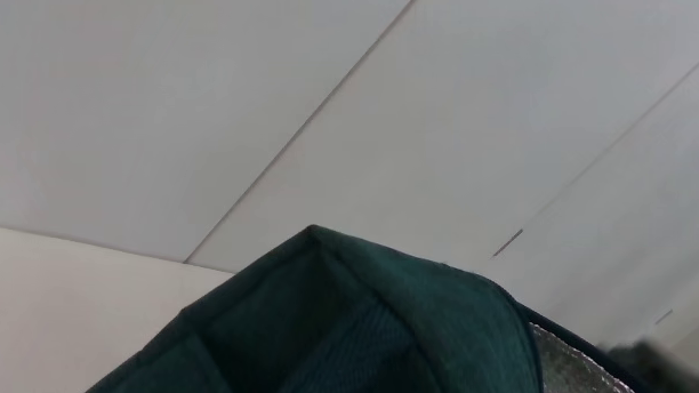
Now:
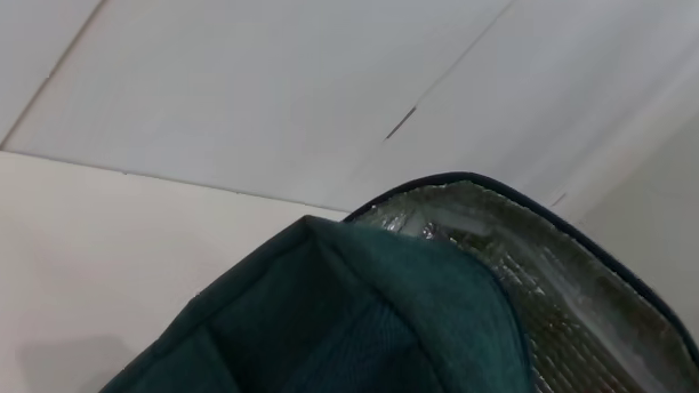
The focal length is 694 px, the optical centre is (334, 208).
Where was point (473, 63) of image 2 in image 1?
[577, 193]
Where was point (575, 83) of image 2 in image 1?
[679, 209]
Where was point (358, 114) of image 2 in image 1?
[469, 236]
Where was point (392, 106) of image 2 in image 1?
[500, 229]
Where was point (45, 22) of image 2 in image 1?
[235, 172]
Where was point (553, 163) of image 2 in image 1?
[658, 281]
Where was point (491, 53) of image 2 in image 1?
[595, 184]
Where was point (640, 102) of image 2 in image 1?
out of view
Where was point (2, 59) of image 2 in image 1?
[201, 198]
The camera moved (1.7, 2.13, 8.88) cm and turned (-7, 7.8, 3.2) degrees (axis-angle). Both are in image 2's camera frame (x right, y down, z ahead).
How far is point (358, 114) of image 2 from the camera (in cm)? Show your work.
Same point in image 1: (469, 236)
Lens distortion: small
Without the rotation = (469, 236) rotated by (7, -7.8, -3.2) degrees = (372, 146)
Disparity in y = 146 - 114 = 32 px
Pixels from centre = 146 - 208 = -62 px
Depth = (focal length · move down - pixels from centre · move ahead) / disparity = (694 · 2.13 - (-62) · 8.88) / 32 = (1478.22 - (-550.56)) / 32 = 2028.78 / 32 = 63.4 cm
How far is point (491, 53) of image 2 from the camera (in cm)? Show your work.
Same point in image 1: (595, 184)
Lens distortion: small
Without the rotation = (595, 184) rotated by (7, -7.8, -3.2) degrees = (490, 89)
Disparity in y = 89 - 53 = 36 px
Pixels from centre = 89 - 208 = -119 px
Depth = (focal length · move down - pixels from centre · move ahead) / disparity = (694 · 2.13 - (-119) · 8.88) / 36 = (1478.22 - (-1056.72)) / 36 = 2534.94 / 36 = 70.4 cm
